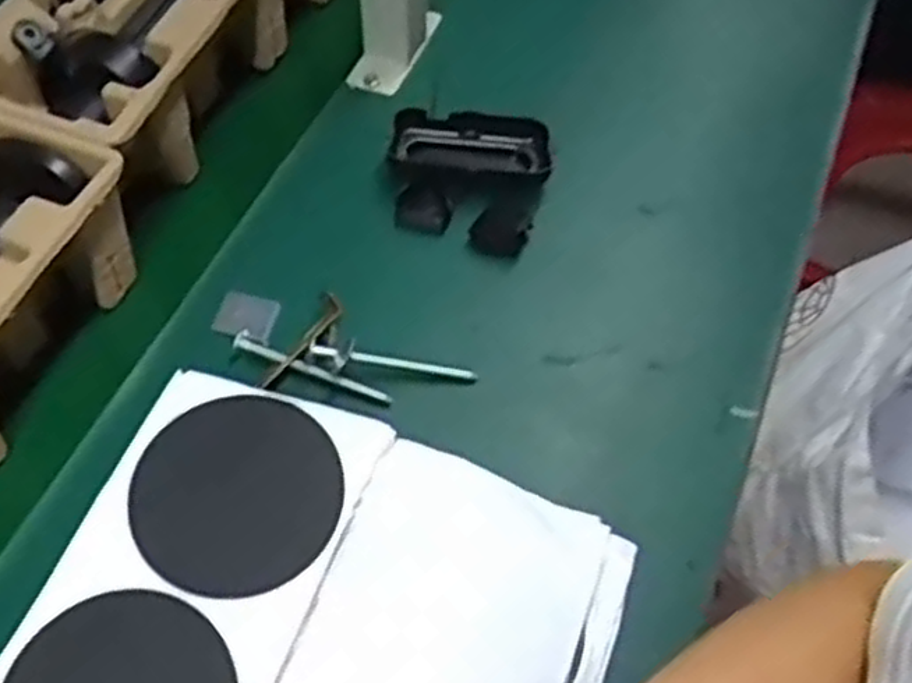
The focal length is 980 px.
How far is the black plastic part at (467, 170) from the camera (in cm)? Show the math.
Endpoints: (387, 162), (551, 162)
Actual size: about 11.0 cm
Size in the image = 551 - 387 = 164 px
Distance = focal length * actual size / size in the image = 980 * 11.0 / 164 = 65.7 cm
